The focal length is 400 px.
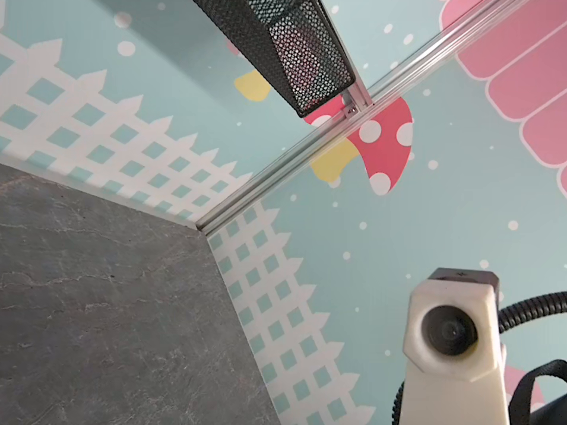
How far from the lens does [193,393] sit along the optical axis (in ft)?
1.902

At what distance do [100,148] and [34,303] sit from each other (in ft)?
0.850

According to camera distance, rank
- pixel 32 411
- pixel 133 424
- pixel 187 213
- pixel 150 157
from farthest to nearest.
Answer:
pixel 187 213 > pixel 150 157 > pixel 133 424 > pixel 32 411

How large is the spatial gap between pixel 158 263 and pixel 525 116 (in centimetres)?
68.9

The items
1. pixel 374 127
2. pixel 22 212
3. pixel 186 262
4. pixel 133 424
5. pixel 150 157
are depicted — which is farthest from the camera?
pixel 374 127

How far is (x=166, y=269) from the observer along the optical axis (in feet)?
2.293

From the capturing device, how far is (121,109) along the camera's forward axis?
0.616m

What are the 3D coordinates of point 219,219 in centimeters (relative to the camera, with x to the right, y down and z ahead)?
(-13.2, 1.7, 91.0)

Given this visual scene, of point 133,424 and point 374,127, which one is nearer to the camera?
point 133,424

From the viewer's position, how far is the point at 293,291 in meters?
0.814

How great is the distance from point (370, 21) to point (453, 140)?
255mm

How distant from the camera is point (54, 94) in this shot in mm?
560

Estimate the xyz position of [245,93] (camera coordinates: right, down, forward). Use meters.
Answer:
(-0.057, -0.185, 0.691)

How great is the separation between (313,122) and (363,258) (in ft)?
0.917

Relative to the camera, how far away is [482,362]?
0.450 feet

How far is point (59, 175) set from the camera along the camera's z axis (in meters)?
0.651

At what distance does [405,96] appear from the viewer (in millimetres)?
800

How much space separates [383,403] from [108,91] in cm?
63.3

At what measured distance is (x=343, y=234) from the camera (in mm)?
791

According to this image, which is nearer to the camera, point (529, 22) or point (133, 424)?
point (133, 424)

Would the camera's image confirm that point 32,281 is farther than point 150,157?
No

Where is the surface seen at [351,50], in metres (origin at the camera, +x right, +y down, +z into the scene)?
(0.127, -0.269, 0.710)

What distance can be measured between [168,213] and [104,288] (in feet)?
0.959
